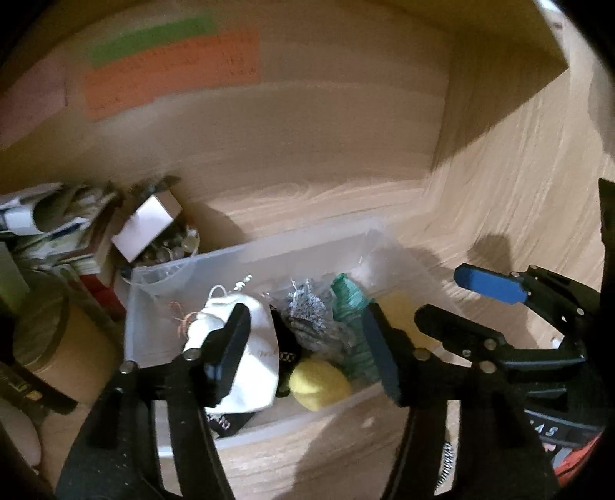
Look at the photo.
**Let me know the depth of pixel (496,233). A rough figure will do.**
Approximately 28 centimeters

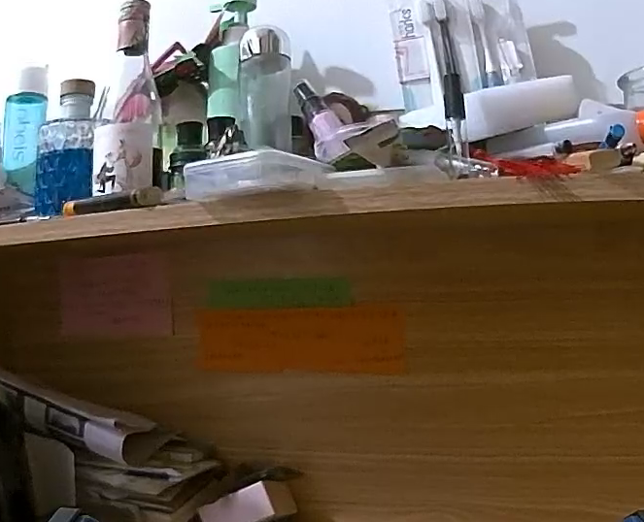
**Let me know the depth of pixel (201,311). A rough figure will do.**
Approximately 57 centimeters

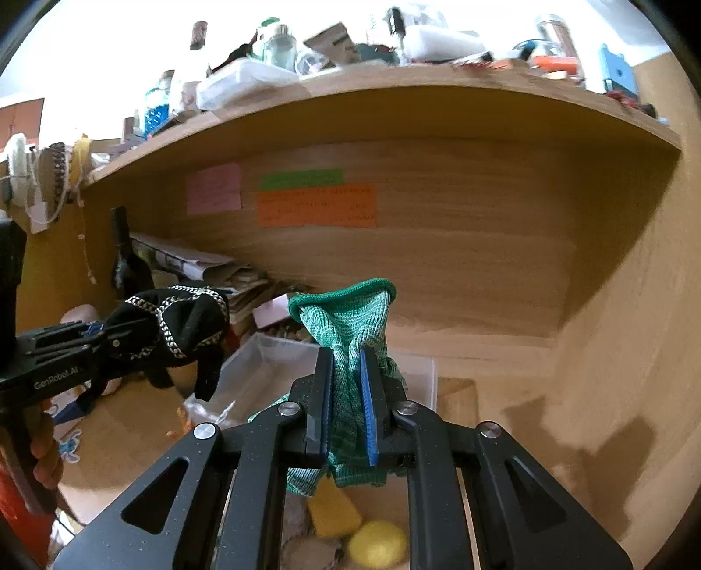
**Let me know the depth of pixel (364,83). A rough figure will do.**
Approximately 13 centimeters

